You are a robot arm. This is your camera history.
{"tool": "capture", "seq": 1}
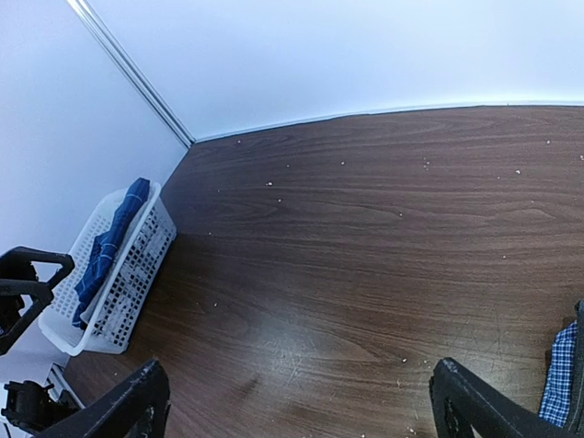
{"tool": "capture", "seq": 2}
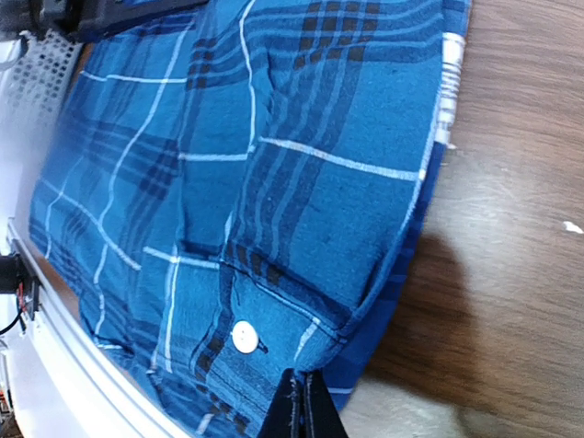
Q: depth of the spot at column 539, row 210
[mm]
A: Roughly 93 millimetres
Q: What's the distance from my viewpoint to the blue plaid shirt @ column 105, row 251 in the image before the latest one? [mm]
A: Roughly 445 millimetres
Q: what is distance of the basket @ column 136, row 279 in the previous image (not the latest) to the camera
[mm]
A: Roughly 492 millimetres
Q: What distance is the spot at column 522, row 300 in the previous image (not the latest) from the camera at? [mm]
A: Roughly 259 millimetres
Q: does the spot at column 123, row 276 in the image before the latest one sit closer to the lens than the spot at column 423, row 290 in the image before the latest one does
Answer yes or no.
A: No
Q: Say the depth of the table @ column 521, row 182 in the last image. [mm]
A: Roughly 98 millimetres
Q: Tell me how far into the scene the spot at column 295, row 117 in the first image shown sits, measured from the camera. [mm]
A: Roughly 678 millimetres
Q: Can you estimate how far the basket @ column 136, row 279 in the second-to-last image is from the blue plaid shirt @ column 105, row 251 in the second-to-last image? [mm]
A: Roughly 76 millimetres
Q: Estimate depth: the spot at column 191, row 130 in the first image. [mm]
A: Roughly 854 millimetres
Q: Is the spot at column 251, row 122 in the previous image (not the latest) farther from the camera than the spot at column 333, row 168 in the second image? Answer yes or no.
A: Yes
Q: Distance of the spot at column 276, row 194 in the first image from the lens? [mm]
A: Roughly 538 millimetres
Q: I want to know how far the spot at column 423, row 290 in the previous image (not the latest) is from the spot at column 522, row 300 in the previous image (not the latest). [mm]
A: Roughly 116 millimetres
